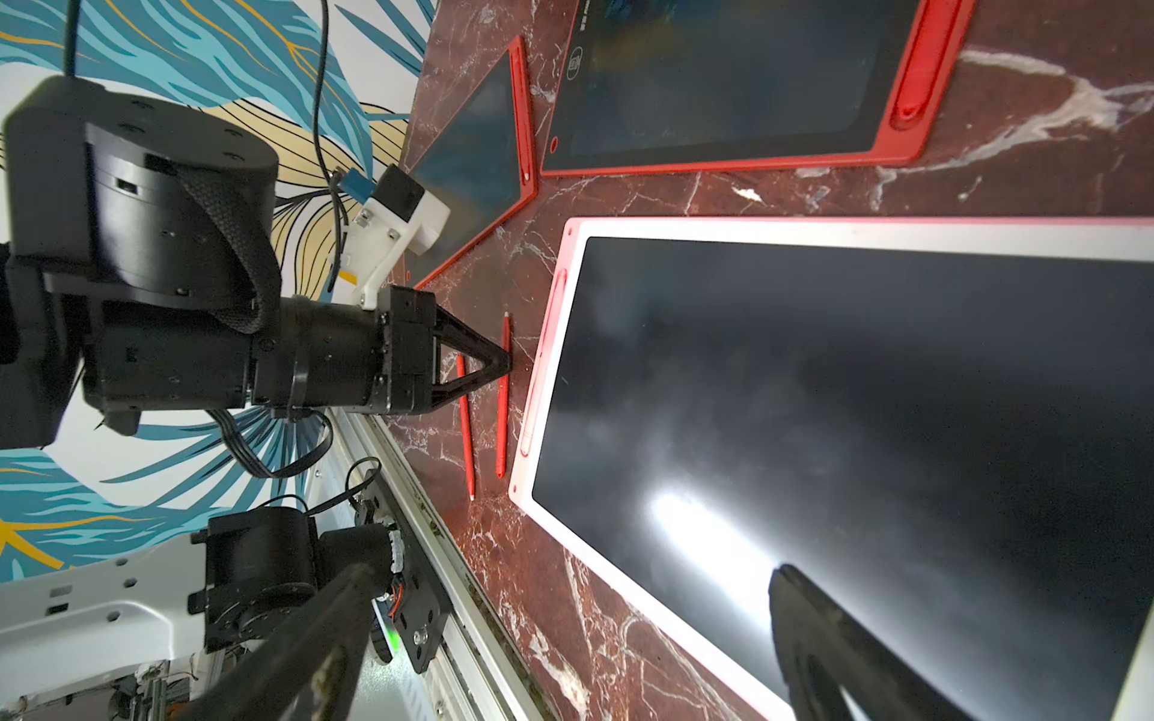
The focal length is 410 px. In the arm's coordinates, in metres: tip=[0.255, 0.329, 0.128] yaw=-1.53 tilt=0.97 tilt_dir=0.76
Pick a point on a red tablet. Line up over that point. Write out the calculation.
Red tablet: at (719, 82)
Where the gripper would land: (750, 523)
Offset right in the picture ~ 0.005 m (measured in the arm's xy plane; from this camera angle, the point appears left of the landing spot)
Offset up in the picture ~ 0.199 m
Picture right, in the arm's axes = (cos(yaw), sin(yaw)) = (cos(-1.53), sin(-1.53)) = (0.041, -0.999)
Picture up, in the arm's axes = (-sin(yaw), cos(yaw)) = (0.999, 0.041)
Move = offset right * picture right + offset up * picture up = 0.005 * (0.041, -0.999) + 0.199 * (0.999, 0.041) = (0.199, 0.003) m
Goal = tip + move = (0.255, 0.329) + (0.199, 0.003) = (0.454, 0.332) m
Distance to move = sqrt(0.199**2 + 0.003**2) = 0.199 m
Lined up before moving (within 0.02 m)? 0.199 >= 0.02, so no
